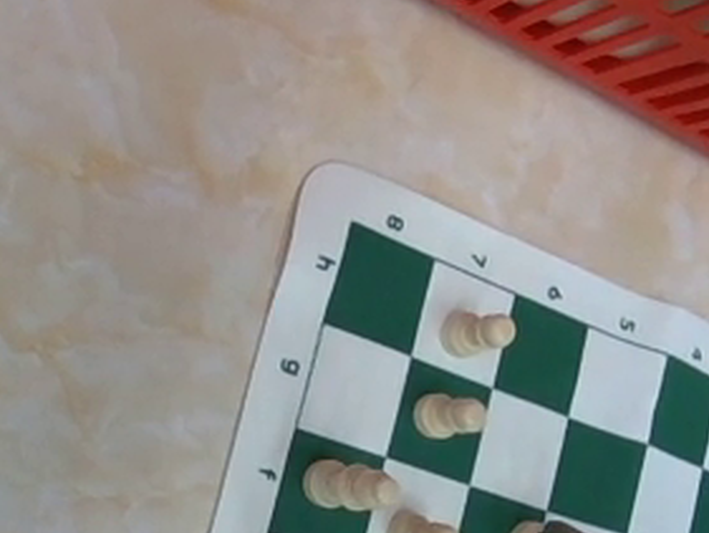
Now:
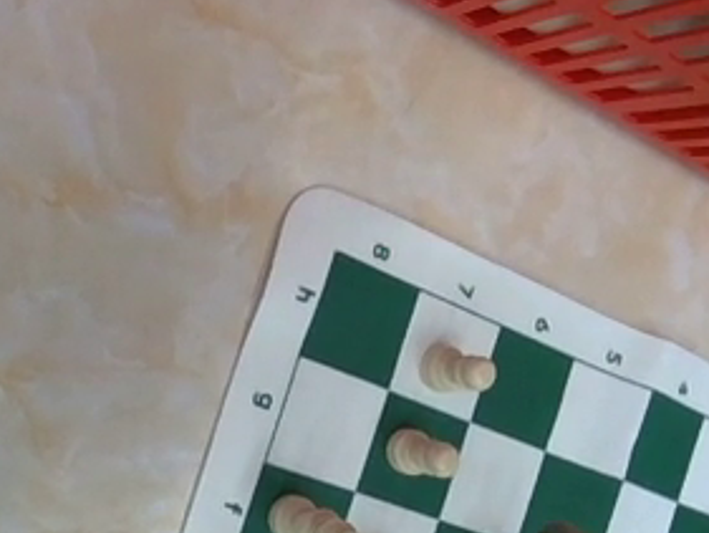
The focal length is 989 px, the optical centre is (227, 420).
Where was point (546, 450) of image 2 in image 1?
[569, 416]
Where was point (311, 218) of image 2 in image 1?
[326, 191]
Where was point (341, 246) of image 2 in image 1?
[357, 217]
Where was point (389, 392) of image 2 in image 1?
[412, 359]
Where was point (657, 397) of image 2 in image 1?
[672, 362]
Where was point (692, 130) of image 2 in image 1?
[683, 93]
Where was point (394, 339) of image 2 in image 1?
[414, 306]
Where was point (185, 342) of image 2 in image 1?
[212, 310]
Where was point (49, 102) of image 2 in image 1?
[73, 84]
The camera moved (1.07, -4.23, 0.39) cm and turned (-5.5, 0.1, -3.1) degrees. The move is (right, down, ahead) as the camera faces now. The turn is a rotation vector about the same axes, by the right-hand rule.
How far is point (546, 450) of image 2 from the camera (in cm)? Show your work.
Match in image 1: (569, 416)
Lens distortion: small
Without the rotation = (569, 416) rotated by (5.5, -0.1, 3.1) degrees = (571, 339)
Parallax in y = 339 − 450 = -111 px
Pixels from centre = 339 − 420 = -81 px
Depth = (focal length × move down − pixels from centre × move ahead) ÷ parallax = (989 × (-4.23) − (-81) × 0.39) ÷ (-111) = (-4183.47 − (-31.59)) ÷ (-111) = -4151.88 ÷ (-111) = 37.4 cm
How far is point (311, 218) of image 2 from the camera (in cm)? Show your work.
Match in image 1: (326, 191)
Lens distortion: small
Without the rotation = (326, 191) rotated by (5.5, -0.1, 3.1) degrees = (342, 94)
Parallax in y = 94 − 218 = -124 px
Pixels from centre = 94 − 420 = -326 px
Depth = (focal length × move down − pixels from centre × move ahead) ÷ parallax = (989 × (-4.23) − (-326) × 0.39) ÷ (-124) = (-4183.47 − (-127.14)) ÷ (-124) = -4056.33 ÷ (-124) = 32.7 cm
